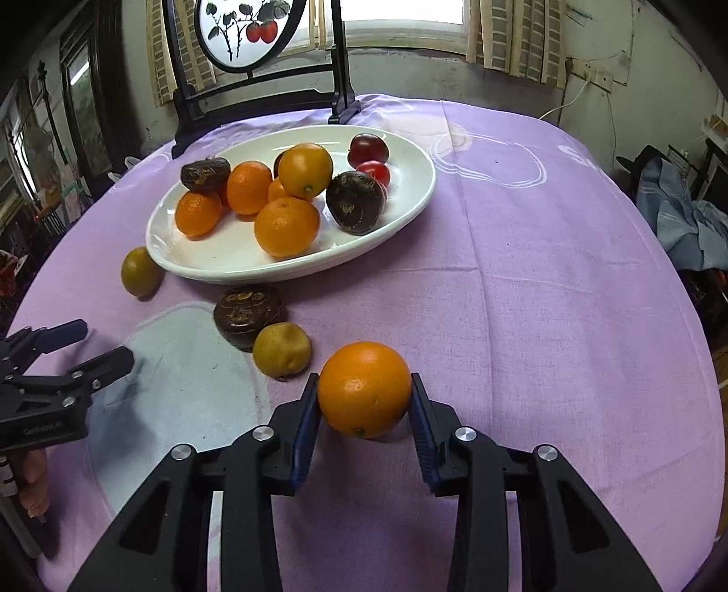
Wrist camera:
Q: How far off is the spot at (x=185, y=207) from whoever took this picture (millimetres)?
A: 183 mm
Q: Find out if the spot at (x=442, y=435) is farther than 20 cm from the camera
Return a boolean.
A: false
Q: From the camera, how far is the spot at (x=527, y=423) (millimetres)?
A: 113 mm
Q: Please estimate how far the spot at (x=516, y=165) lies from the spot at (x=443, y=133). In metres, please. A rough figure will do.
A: 0.11 m
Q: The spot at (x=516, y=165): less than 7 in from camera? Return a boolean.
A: false
